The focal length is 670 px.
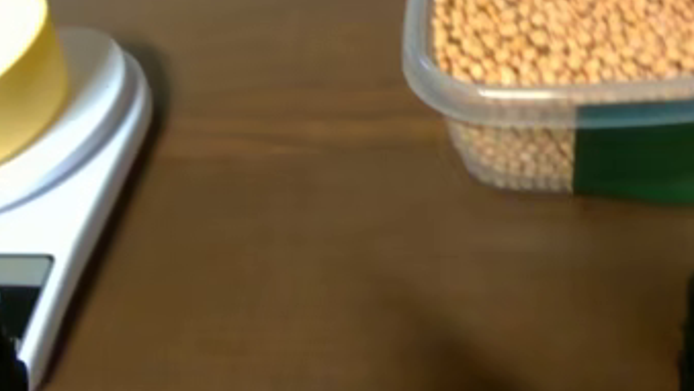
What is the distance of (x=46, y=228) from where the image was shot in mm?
305

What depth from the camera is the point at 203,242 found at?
0.31m

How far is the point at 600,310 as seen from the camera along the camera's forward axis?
0.25m

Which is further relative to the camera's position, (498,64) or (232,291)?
(232,291)

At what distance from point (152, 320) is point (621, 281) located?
19.0 cm

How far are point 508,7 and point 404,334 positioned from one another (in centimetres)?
14.3

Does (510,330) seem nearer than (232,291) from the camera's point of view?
Yes

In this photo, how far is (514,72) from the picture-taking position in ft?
0.83

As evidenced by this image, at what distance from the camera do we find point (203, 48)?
16.29 inches

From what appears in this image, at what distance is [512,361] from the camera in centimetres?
24.4

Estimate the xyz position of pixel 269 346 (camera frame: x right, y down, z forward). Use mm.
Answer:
(-31, 59, 268)

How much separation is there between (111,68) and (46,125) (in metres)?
0.05

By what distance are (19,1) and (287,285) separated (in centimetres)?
20.9

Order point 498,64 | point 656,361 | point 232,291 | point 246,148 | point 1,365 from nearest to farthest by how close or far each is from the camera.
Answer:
point 1,365, point 656,361, point 498,64, point 232,291, point 246,148

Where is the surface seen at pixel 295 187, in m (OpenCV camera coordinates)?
(-0.025, -0.004, 0.321)

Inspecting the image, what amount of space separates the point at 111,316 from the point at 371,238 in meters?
0.12

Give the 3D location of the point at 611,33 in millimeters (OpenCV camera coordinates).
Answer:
(106, -65, 264)

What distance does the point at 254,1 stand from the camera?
17.28 inches

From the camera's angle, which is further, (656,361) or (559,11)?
(559,11)

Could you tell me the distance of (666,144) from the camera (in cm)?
23.8

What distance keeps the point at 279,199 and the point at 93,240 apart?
0.288ft

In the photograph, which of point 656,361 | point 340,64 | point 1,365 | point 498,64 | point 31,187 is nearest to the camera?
point 1,365

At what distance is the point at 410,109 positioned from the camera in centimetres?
33.8
